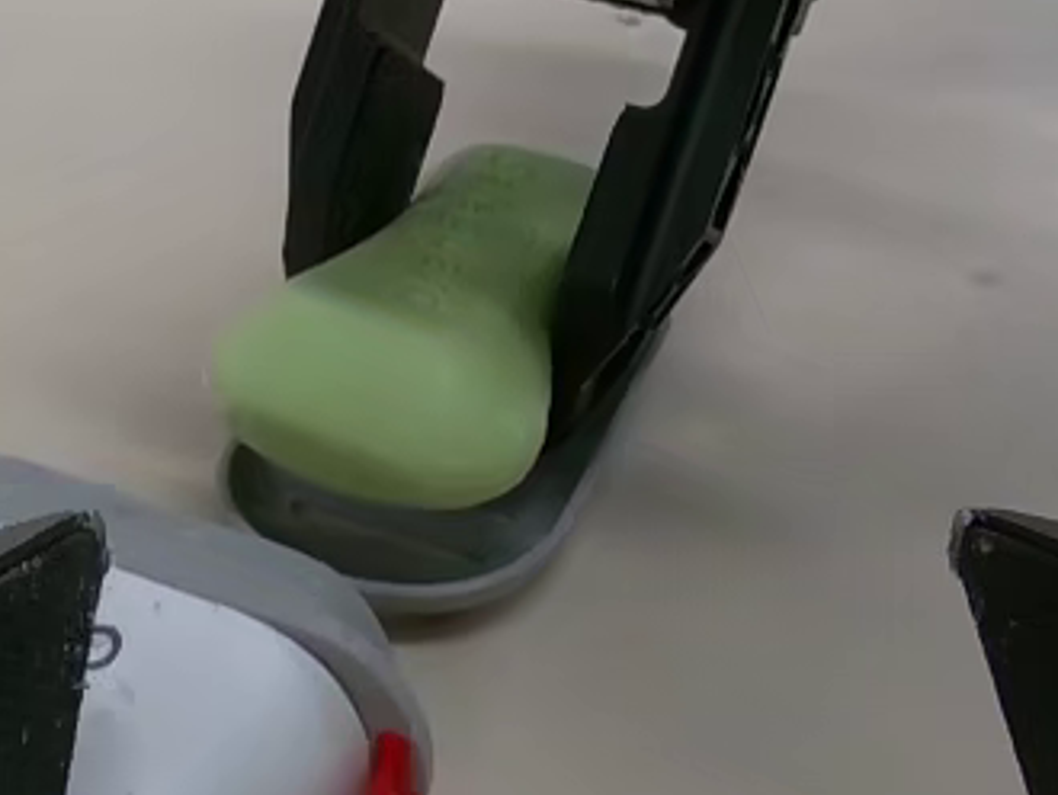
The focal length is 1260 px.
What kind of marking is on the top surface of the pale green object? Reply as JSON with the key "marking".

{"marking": "embossed lettering"}

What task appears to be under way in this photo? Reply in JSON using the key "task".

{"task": "moving a bar of soap into or out of a soap dish with a gripper"}

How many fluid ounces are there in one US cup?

8 fluid ounces

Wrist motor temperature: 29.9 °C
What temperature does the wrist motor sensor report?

29.9 °C

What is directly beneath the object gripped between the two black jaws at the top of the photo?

a grey dish

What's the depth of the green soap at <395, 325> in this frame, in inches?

About 6.6 in.

